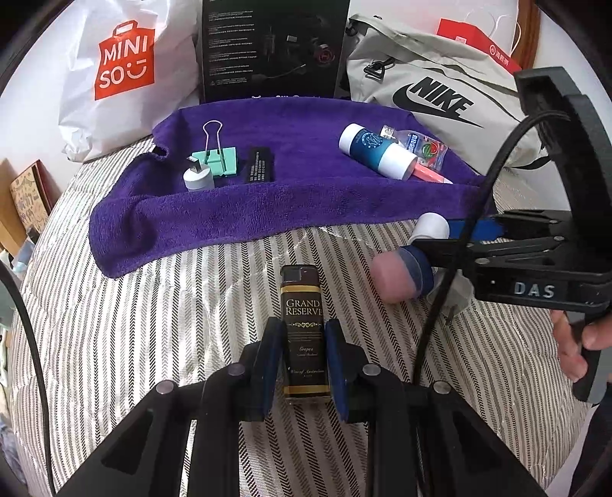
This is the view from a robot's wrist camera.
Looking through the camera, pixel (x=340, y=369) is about 8.0 cm away.
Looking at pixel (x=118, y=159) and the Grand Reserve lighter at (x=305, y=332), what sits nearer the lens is the Grand Reserve lighter at (x=305, y=332).
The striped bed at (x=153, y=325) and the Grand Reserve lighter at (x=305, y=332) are 9.2 cm apart.
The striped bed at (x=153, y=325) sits 11.9 cm from the camera.
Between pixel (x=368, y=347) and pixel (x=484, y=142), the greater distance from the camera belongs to pixel (x=484, y=142).
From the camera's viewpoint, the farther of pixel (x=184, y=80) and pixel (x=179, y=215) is pixel (x=184, y=80).
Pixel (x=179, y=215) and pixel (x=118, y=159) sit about 22.2 cm from each other.
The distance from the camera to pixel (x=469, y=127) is 23.7 cm.
